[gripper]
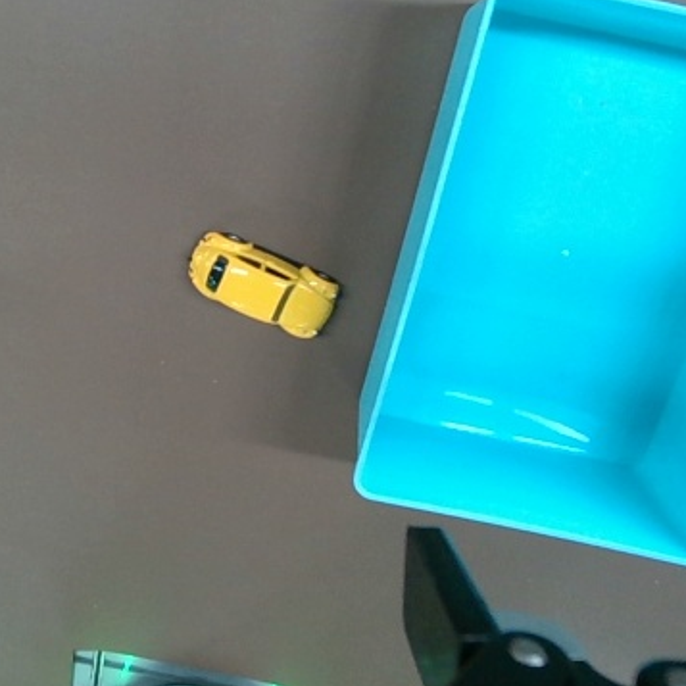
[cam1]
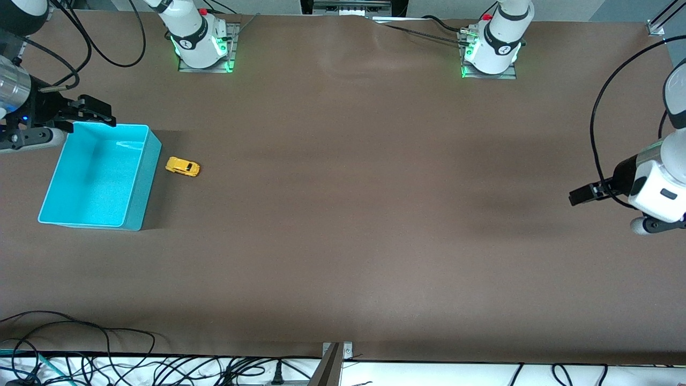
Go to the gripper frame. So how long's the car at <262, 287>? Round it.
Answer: about 0.11 m
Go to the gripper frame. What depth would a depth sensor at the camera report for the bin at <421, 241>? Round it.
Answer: about 0.42 m
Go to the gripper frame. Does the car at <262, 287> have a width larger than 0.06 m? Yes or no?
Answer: no
